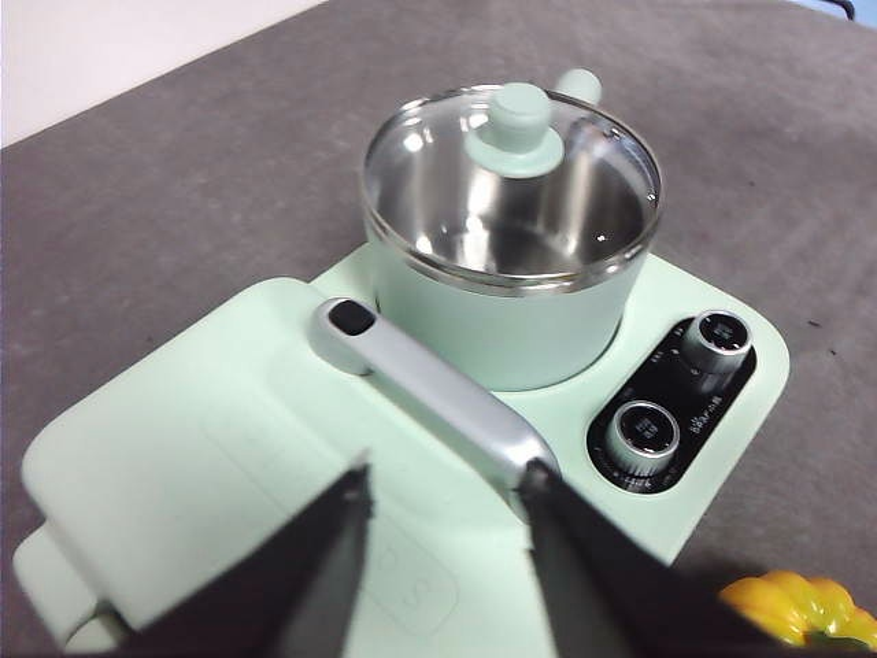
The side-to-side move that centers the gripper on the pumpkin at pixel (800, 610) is 6.3 inches right.
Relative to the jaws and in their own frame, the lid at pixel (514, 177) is 1.2 inches right, 1.3 inches up and 8.3 inches forward.
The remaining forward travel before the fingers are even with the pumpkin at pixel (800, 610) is 4.7 inches.
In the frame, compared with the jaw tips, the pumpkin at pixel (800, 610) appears lower.
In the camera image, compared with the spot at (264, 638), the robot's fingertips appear higher.
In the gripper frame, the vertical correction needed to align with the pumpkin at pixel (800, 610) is 5.9 inches down.
